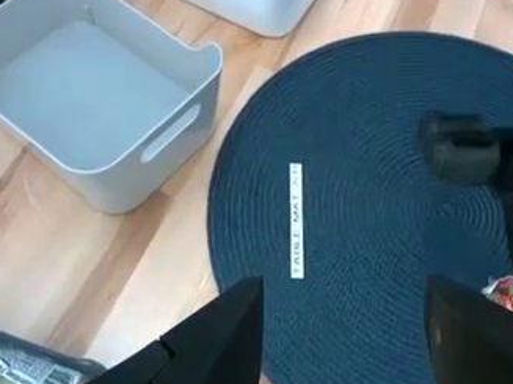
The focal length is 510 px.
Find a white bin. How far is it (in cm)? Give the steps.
Location: (90, 82)
Edge pixels: (11, 130), (124, 4)
Size in pixels = sqrt((124 - 11)^2 + (130 - 4)^2) = 169 px
True size ≈ 13.8 cm
Depth = focal length * true size / size in pixels = 510 * 13.8 / 169 = 41.6 cm
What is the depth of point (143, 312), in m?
0.36
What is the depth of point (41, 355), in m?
0.31
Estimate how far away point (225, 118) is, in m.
0.44
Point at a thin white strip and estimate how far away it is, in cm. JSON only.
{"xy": [295, 242], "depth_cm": 39.5}
